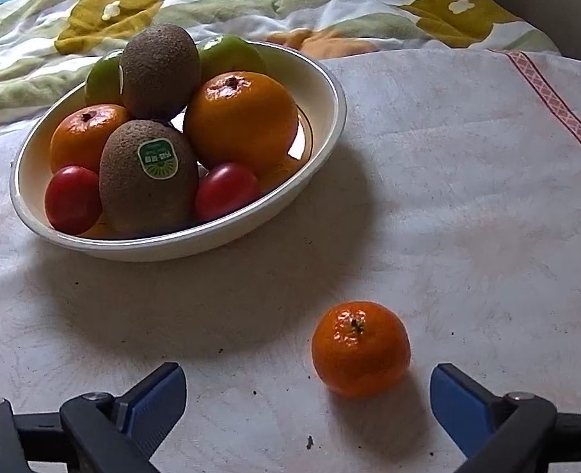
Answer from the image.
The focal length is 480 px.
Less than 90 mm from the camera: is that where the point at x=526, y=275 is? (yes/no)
no

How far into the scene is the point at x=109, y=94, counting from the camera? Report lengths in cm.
about 27.7 cm

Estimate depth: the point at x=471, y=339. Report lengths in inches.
about 7.6 in

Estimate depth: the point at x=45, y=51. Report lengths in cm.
about 85.2 cm

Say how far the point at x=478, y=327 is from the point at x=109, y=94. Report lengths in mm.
about 250 mm

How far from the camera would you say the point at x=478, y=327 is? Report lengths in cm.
about 19.6 cm

